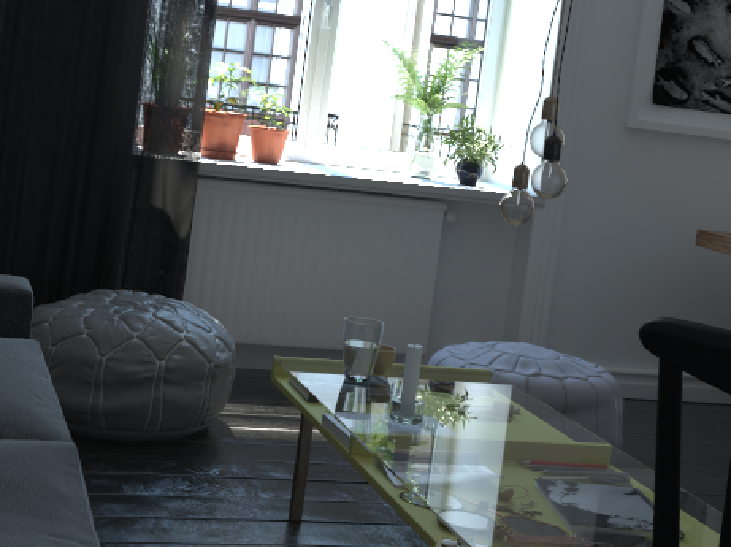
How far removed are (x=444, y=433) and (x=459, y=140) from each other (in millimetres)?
3105

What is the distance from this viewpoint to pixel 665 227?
5.61 metres

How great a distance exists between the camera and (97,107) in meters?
4.73

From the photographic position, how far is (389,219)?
5280 millimetres

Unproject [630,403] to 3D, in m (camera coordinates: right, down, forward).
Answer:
(1.04, 0.50, 5.58)

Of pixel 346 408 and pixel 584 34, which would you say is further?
pixel 346 408

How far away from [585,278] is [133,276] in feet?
5.90

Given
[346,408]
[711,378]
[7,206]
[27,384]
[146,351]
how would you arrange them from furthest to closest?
[346,408], [7,206], [146,351], [27,384], [711,378]

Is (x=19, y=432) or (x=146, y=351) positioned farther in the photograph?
(x=146, y=351)

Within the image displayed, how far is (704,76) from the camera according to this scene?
5.55m

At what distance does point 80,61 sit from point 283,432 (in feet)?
4.67

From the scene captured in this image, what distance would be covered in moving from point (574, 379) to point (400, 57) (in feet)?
6.16

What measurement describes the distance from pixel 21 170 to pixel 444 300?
1.75 metres

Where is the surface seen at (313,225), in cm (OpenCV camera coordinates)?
(-19, -18, 519)

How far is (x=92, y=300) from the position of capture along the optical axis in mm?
4306

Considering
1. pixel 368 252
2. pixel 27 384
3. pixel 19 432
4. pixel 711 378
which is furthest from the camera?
pixel 368 252

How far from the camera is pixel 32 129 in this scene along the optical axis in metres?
4.65

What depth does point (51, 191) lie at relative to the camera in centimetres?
472

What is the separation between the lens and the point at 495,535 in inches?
340

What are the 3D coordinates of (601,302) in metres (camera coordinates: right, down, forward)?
(0.93, 0.11, 5.58)

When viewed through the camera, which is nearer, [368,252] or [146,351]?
[146,351]

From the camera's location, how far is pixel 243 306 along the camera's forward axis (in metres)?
5.17

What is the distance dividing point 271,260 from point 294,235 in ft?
0.41
